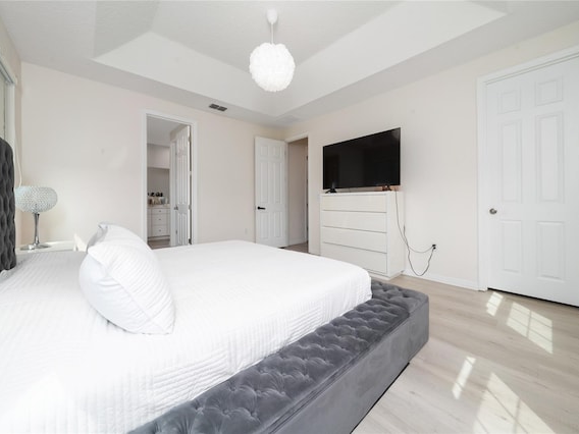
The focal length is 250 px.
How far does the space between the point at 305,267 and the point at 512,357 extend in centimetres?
142

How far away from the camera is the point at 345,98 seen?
12.3 ft

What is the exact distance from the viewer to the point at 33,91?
2.89 m

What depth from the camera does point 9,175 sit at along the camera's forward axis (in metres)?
1.61

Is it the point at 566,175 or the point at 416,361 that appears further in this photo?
the point at 566,175

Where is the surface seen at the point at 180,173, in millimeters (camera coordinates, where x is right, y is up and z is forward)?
(-1887, 753, 4431)

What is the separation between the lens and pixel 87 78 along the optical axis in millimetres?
3196

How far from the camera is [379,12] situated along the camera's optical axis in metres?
2.74

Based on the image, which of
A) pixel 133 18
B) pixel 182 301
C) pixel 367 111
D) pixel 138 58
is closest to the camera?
pixel 182 301

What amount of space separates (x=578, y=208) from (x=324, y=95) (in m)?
3.02

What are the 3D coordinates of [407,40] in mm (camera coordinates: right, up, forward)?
(1261, 1889, 2688)

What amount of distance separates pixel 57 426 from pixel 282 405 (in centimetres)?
59

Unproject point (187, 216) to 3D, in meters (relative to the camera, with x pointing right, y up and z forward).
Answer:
(-1.68, 0.01, 4.18)

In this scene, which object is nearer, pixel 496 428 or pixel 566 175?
pixel 496 428

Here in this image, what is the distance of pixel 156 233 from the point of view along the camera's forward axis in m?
6.69

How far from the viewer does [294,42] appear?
318 centimetres

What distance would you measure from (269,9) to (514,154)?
2.92 m

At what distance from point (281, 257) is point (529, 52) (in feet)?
10.2

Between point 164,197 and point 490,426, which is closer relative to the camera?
point 490,426

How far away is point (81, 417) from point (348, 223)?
11.0 ft

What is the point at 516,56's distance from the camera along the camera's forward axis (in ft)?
8.25

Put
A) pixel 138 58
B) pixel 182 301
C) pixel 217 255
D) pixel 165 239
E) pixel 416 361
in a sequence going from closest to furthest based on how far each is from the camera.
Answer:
1. pixel 182 301
2. pixel 416 361
3. pixel 217 255
4. pixel 138 58
5. pixel 165 239

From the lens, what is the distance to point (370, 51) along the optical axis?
298 cm
